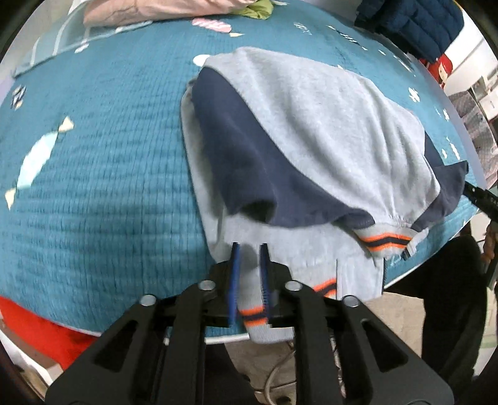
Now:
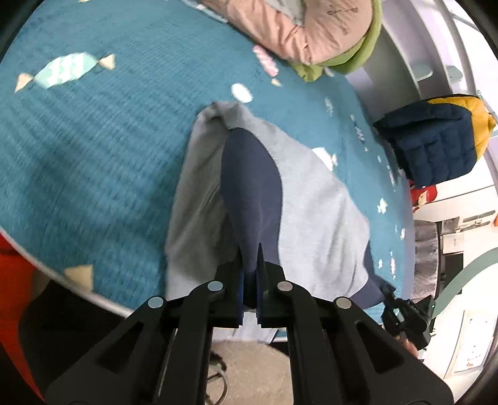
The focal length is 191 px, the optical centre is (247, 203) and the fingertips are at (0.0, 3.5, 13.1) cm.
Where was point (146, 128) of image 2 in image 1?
[129, 148]
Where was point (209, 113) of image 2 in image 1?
[190, 91]
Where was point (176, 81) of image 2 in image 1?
[136, 92]
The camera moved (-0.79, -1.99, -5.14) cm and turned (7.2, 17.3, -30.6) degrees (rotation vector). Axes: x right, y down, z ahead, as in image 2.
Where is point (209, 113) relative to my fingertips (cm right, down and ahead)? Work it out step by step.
Match in image 1: (190, 91)
Lens distortion: too large to triangulate
Estimated depth ~ 24.2 cm
Right of the camera ~ -5.2 cm
Down from the camera ~ -12.6 cm
From the fingertips = (right, down, depth) - fingertips = (-5.2, -12.6, 24.2) - (0.0, 3.5, 13.1) = (-5.2, -16.1, 11.1) cm
Between the fingers? no
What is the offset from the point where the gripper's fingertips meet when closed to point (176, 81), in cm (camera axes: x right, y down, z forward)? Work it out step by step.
Match in image 1: (136, 92)
Lens distortion: too large to triangulate
Estimated depth ~ 23.1 cm
Right of the camera ~ -10.7 cm
Down from the camera ~ -18.4 cm
From the fingertips = (right, down, depth) - fingertips = (-10.7, -18.4, 23.1) - (0.0, 3.5, 13.1) = (-10.7, -21.9, 10.0) cm
Between the fingers? no
